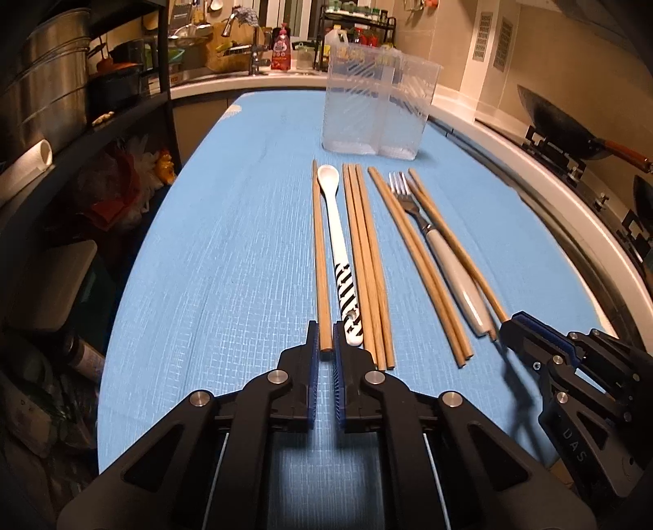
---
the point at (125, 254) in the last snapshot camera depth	54.5 centimeters
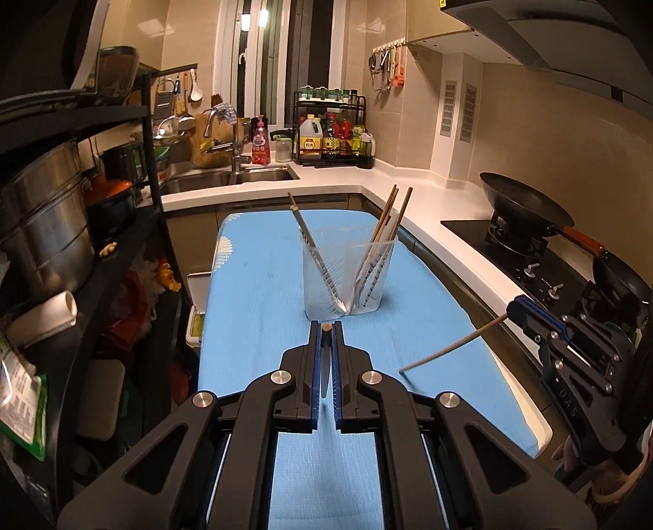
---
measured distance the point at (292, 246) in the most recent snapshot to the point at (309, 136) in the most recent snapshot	82.8 centimeters
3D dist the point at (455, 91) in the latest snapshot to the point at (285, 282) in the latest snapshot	113.2 centimeters
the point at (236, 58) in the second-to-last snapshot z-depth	86.2 centimeters
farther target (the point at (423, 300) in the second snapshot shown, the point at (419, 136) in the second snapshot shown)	the point at (419, 136) in the second snapshot shown
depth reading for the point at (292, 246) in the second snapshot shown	64.3 centimeters
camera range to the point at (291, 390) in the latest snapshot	6.9 centimeters
